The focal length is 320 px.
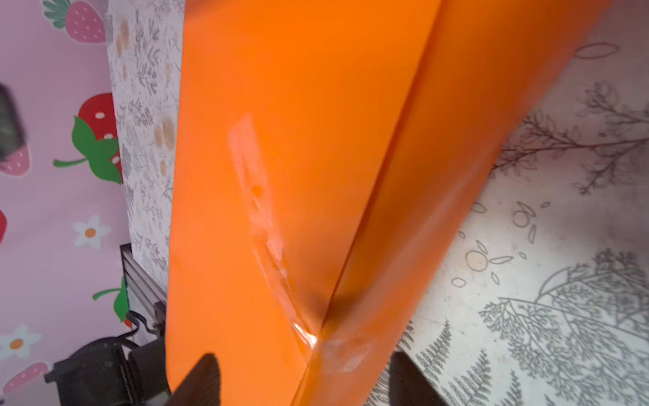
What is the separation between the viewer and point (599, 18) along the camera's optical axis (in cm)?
10.6

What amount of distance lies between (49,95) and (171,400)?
656 mm

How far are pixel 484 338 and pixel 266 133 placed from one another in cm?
12.9

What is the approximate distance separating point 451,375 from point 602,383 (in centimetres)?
6.0

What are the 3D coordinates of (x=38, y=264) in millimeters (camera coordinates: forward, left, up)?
(548, 522, -104)

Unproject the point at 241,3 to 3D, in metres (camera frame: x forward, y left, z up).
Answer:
(0.106, 0.029, 0.065)

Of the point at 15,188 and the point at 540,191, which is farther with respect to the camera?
the point at 15,188

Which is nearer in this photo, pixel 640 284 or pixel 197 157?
pixel 640 284

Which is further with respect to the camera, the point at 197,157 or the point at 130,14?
the point at 130,14

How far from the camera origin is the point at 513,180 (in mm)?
131

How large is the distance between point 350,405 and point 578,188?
0.133m

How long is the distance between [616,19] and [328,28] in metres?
0.093

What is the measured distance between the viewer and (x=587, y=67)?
110 mm

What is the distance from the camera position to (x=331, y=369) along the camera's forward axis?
123 millimetres

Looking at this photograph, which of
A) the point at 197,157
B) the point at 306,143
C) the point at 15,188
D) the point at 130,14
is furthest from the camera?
the point at 15,188

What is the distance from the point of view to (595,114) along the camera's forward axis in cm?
11.1

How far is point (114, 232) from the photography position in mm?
629

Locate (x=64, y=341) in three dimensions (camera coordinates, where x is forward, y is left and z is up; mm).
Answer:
(605, 516, -255)

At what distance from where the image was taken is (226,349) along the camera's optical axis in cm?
15.7

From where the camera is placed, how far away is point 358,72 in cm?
7.9

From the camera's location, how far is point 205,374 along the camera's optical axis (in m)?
0.083

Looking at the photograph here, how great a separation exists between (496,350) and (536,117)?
9.4 cm

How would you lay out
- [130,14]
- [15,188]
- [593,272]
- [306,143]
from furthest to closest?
[15,188] → [130,14] → [593,272] → [306,143]
